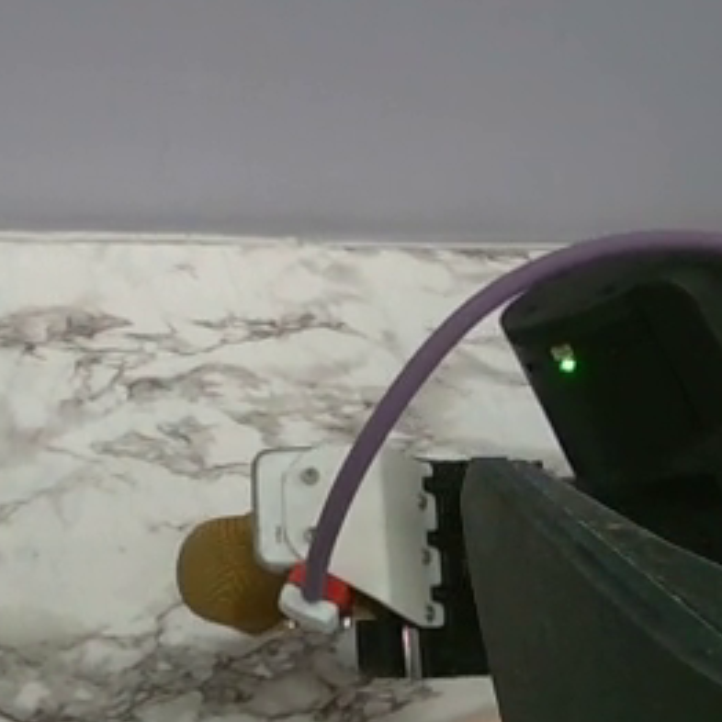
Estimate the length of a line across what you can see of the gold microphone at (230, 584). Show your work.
True size ≈ 5.0 cm
Edge pixels: (198, 525), (256, 631)
Apparent size = sqrt((256 - 198)^2 + (631 - 525)^2) = 121 px
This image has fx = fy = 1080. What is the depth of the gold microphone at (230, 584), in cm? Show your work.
Distance = focal length * true size / apparent size = 1080 * 5.0 / 121 = 44.6 cm
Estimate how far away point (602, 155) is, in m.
0.777
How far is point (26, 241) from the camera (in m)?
0.691
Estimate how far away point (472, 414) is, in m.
0.677
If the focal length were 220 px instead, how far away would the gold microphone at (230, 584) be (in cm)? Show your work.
Distance = focal length * true size / apparent size = 220 * 5.0 / 121 = 9.1 cm
